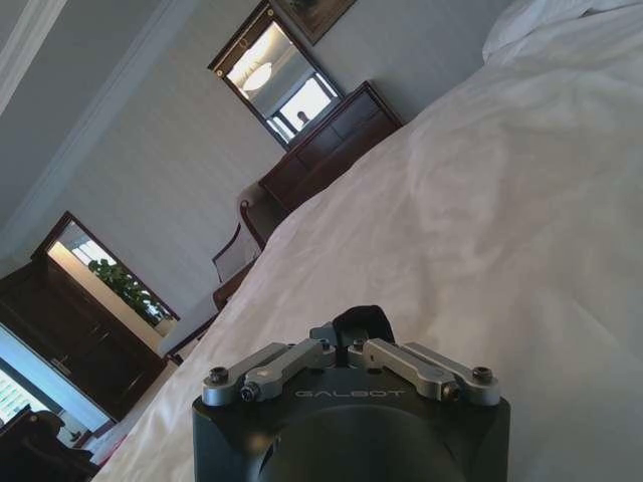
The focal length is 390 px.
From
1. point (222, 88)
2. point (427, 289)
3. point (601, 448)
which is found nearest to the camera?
point (601, 448)

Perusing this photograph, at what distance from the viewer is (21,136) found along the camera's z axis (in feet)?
10.454

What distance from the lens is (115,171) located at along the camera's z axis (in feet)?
13.074

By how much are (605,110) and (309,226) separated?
72.2 centimetres

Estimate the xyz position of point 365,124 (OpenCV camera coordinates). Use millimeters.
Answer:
(357, -896, 2912)

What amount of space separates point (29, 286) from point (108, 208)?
1.376 meters

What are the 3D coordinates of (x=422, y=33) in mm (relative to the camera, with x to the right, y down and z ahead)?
(813, -1633, 3015)

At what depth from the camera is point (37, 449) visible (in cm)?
284.8

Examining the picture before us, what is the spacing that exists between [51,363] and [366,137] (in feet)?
13.200

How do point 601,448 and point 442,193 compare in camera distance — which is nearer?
point 601,448

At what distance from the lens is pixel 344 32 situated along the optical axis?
3116 millimetres

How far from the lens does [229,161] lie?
146.45 inches

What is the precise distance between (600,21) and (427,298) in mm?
580

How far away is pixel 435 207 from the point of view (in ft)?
1.635

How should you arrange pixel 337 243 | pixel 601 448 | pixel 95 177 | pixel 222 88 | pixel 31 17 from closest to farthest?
pixel 601 448
pixel 337 243
pixel 31 17
pixel 222 88
pixel 95 177

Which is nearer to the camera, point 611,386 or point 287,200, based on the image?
point 611,386

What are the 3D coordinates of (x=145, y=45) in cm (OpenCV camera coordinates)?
(-148.6, -172.7, 337.7)

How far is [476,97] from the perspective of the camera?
760 millimetres

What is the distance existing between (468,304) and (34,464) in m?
3.646

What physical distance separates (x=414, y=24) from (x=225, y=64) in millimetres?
1565

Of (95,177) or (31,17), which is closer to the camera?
(31,17)

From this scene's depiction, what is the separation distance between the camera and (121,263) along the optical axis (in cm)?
442.5

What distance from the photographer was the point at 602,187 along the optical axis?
27.6 centimetres
